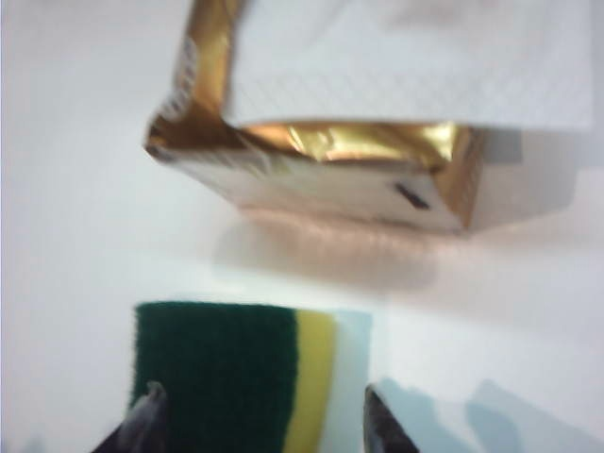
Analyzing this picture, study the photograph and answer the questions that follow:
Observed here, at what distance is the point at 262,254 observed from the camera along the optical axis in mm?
179

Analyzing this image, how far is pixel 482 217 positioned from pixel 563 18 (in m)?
0.06

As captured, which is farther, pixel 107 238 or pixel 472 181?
pixel 107 238

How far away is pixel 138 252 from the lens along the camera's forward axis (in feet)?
0.73

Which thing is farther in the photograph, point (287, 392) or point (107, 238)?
point (107, 238)

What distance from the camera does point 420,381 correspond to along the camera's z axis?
135mm

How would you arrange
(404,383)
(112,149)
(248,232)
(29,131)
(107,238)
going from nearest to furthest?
(404,383), (248,232), (107,238), (112,149), (29,131)

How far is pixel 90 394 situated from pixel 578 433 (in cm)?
20.7

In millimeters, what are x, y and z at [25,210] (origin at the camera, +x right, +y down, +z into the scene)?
(-195, -10, 298)

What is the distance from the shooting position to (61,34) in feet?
1.12

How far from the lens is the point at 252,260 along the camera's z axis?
18.2cm

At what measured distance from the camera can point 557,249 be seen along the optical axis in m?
0.12

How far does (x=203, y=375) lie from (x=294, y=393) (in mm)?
31

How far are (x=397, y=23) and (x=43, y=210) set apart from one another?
0.27 metres

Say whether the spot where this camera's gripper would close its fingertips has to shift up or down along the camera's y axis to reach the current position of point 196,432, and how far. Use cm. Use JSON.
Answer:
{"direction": "down", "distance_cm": 3.0}

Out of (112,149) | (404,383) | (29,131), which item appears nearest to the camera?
(404,383)

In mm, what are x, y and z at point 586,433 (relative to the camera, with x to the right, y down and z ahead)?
(72, 54, 110)

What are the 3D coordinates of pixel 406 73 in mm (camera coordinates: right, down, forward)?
(24, -36, 103)

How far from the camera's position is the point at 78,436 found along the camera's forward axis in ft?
0.69

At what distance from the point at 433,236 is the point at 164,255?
13.2cm

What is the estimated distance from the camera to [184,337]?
15.0cm

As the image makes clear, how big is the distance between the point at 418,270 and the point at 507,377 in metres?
0.04

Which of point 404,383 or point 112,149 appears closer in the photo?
point 404,383

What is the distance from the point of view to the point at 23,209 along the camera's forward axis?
0.30 m

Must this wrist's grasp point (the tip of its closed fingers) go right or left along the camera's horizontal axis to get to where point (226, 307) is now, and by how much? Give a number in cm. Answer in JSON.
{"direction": "left", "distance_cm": 1.9}

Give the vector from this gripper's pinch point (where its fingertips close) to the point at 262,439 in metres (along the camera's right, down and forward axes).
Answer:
(-0.005, 0.029, 0.038)

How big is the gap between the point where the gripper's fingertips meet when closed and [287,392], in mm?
44
